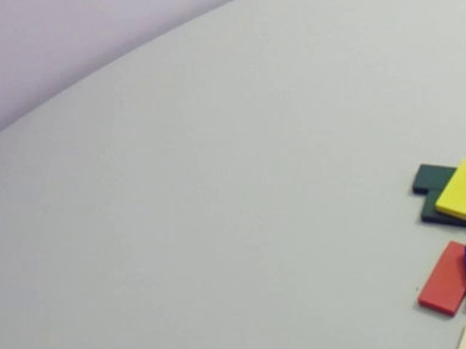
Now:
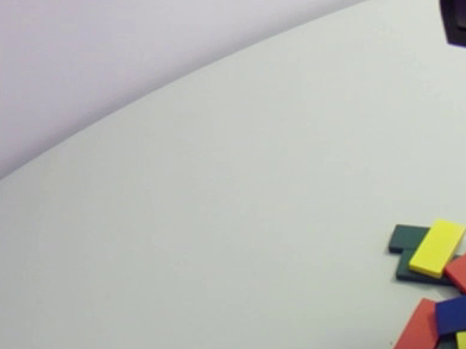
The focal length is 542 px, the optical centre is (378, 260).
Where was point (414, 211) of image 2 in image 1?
[441, 149]
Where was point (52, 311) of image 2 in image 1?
[55, 262]
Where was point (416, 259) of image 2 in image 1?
[443, 200]
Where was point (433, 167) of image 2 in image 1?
[458, 107]
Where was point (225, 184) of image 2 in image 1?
[237, 126]
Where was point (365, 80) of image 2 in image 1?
[383, 20]
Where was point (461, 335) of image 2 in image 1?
out of view
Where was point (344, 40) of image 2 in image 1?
out of view
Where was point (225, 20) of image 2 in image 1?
out of view
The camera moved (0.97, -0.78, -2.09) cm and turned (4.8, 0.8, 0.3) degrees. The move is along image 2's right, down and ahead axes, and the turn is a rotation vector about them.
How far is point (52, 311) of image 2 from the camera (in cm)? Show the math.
In image 1: (55, 262)
Lens distortion: too large to triangulate
Depth by eye ≈ 38.3 cm
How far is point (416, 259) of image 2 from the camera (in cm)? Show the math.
In image 1: (443, 200)
Lens distortion: small
Without the rotation = (443, 200) rotated by (-4.8, -0.8, -0.3) degrees = (435, 245)
Shift in x = 435 − 416 = 19 px
Pixels from centre = 435 − 378 = 57 px
Depth = (focal length × move right − pixels from centre × move ahead) ÷ shift = (542 × 0.97 − 57 × (-2.09)) ÷ 19 = (525.74 − (-119.13)) ÷ 19 = 644.87 ÷ 19 = 33.9 cm
